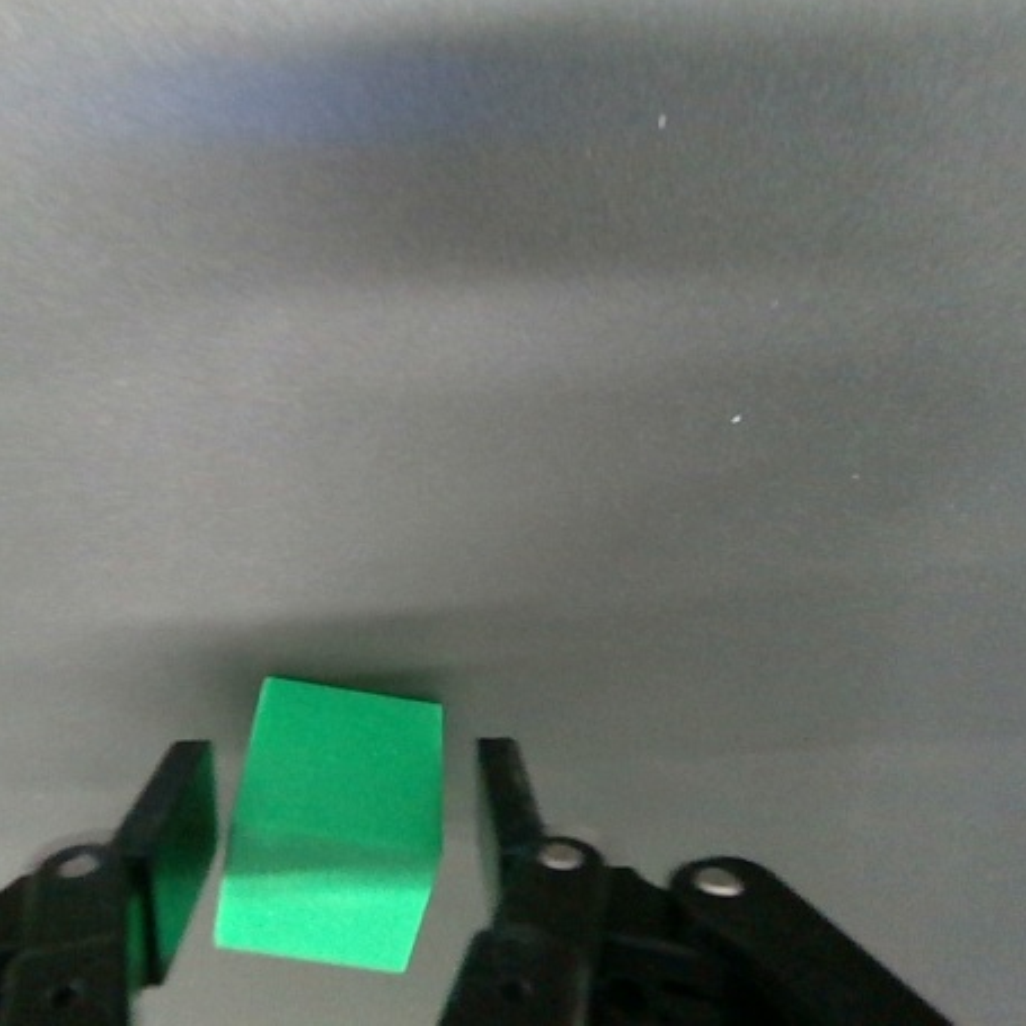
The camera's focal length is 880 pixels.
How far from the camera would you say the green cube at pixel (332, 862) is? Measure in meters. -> Roughly 0.139 m.
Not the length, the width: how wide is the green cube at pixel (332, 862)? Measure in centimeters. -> Maybe 3.3 cm.
